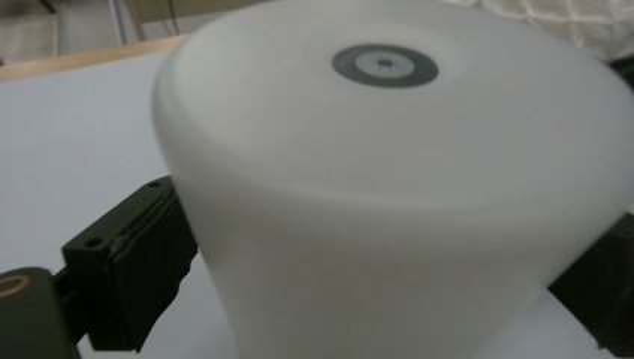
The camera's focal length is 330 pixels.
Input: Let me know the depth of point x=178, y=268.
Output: approx. 0.080 m
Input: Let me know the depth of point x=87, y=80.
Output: approx. 0.298 m
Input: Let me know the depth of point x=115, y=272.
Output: approx. 0.062 m
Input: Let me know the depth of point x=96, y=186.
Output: approx. 0.201 m
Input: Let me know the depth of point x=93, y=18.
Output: approx. 2.128 m
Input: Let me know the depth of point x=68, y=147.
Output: approx. 0.228 m
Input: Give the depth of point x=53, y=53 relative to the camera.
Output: approx. 1.759 m
